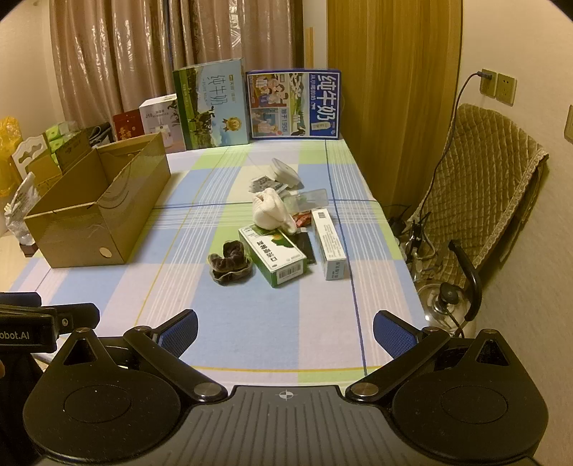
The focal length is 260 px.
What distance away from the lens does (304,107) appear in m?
0.72

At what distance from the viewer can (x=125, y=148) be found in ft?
1.89

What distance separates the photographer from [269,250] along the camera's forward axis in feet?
1.25

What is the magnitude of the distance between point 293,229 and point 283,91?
515 mm

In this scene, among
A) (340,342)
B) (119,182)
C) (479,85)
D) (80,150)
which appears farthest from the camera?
(80,150)

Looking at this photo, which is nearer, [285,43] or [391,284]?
[391,284]

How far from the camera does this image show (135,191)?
454mm

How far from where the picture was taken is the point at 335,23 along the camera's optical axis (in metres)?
0.61

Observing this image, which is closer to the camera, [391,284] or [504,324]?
[391,284]

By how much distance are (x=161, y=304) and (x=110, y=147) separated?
502 millimetres

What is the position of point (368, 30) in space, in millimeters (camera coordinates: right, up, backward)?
(266, 695, -615)

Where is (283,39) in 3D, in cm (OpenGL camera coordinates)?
(-1.1, 123.9, -123.5)

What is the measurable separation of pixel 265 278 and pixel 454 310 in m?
0.39

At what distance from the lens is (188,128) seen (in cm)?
73.2

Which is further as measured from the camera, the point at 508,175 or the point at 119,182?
the point at 508,175

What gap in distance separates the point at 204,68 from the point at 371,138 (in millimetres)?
617

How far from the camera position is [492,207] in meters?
0.58

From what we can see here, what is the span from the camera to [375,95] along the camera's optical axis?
2.526ft

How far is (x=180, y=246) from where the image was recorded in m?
0.45

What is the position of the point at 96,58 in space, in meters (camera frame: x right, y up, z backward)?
(-1.288, 1.292, -1.129)

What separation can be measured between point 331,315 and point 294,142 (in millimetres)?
612

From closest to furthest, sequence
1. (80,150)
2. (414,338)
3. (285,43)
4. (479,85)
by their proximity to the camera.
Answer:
(414,338), (479,85), (80,150), (285,43)

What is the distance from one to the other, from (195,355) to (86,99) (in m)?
2.14
